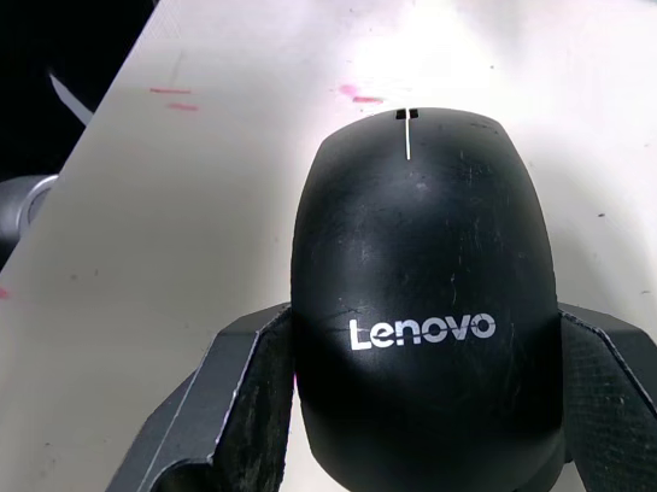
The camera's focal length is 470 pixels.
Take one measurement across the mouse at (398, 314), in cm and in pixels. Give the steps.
True size: about 5.2 cm
Edge pixels: (293, 319), (557, 307)
Size in pixels = sqrt((557 - 293)^2 + (319 - 307)^2) = 264 px
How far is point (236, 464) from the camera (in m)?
0.061
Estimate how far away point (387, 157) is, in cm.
10.1
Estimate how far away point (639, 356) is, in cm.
6.7
